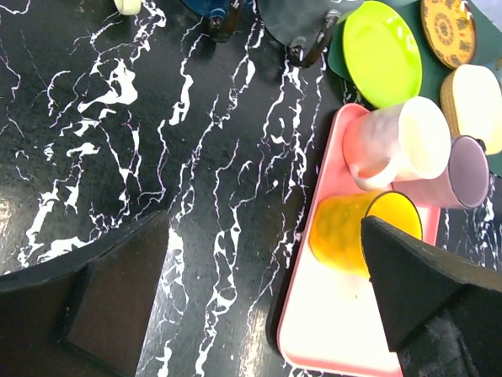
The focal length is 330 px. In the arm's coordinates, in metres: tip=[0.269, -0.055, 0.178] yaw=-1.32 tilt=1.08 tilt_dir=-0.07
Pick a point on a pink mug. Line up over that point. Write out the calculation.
Pink mug: pixel (396, 144)
Spot straight below the gripper: (171, 218)
Error right in the image: about 0.197 m
Error up in the image: about 0.075 m
Image right, in the arm's axes = (cos(yaw), sin(yaw)) = (cos(-1.32), sin(-1.32)) = (0.248, -0.969)
Image up, in the arm's axes = (-sin(yaw), cos(yaw)) = (0.969, 0.248)
Move = error right * image right + error up * image up = 0.197 * (0.248, -0.969) + 0.075 * (0.969, 0.248) = (0.122, -0.172) m
New position = tip + move = (0.269, -0.055) + (0.122, -0.172) = (0.391, -0.227) m
Distance to move = sqrt(0.122^2 + (-0.172)^2) = 0.211 m
Lined up to begin with (within 0.02 m)? 0.211 >= 0.02, so no
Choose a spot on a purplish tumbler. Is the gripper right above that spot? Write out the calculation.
Purplish tumbler: pixel (467, 175)
Spot straight below the gripper: (171, 218)
Error right in the image: about 0.326 m
Error up in the image: about 0.055 m
Image right, in the arm's axes = (cos(yaw), sin(yaw)) = (cos(-1.32), sin(-1.32)) = (0.248, -0.969)
Image up, in the arm's axes = (-sin(yaw), cos(yaw)) = (0.969, 0.248)
Move = error right * image right + error up * image up = 0.326 * (0.248, -0.969) + 0.055 * (0.969, 0.248) = (0.134, -0.302) m
New position = tip + move = (0.269, -0.055) + (0.134, -0.302) = (0.403, -0.357) m
Distance to move = sqrt(0.134^2 + (-0.302)^2) = 0.330 m
Lined up (within 0.02 m)? 0.330 >= 0.02, so no
